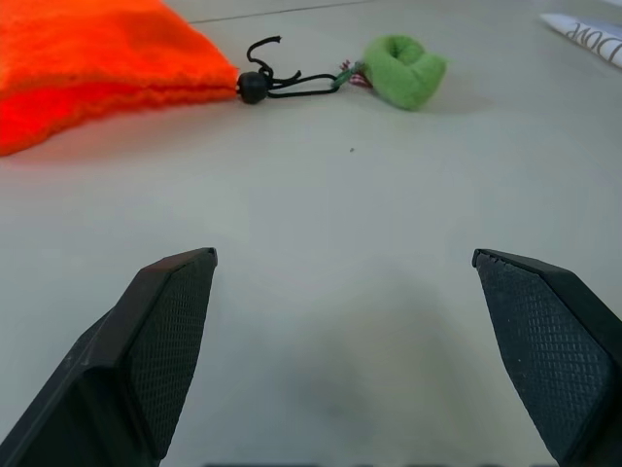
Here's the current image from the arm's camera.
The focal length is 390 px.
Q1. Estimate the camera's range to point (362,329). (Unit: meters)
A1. 0.122

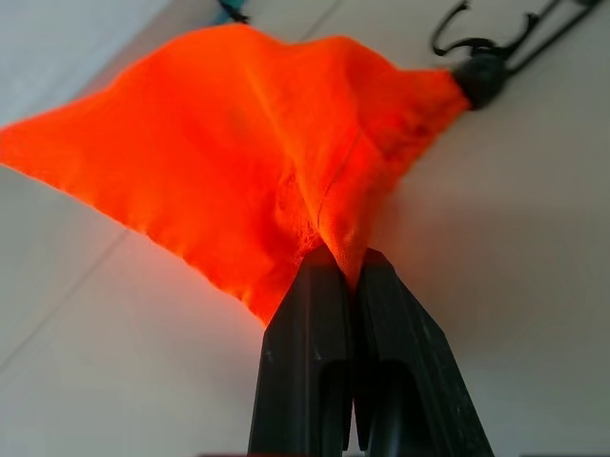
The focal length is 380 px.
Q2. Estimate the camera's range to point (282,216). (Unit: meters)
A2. 0.107

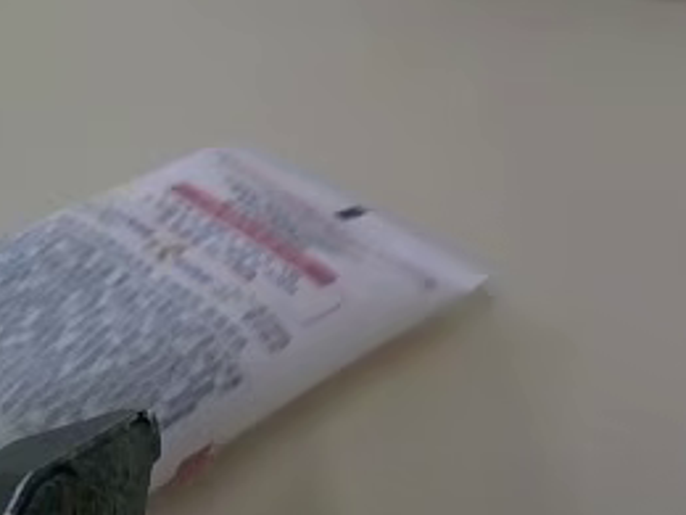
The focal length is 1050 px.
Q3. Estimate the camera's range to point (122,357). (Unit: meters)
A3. 0.138

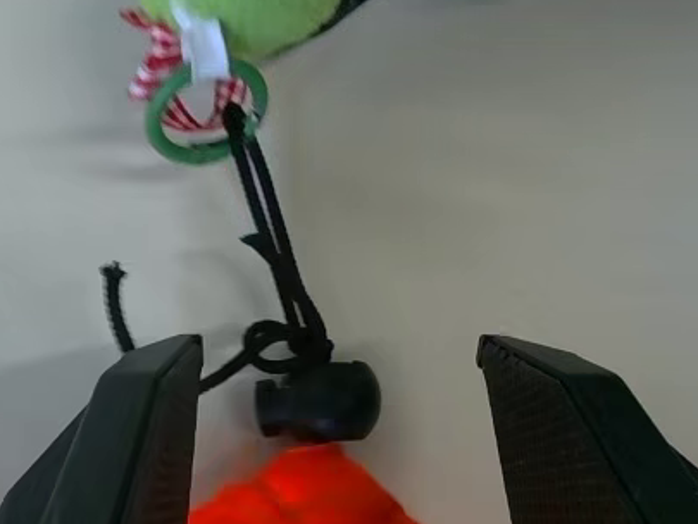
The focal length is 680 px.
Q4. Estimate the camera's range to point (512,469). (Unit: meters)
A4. 0.101

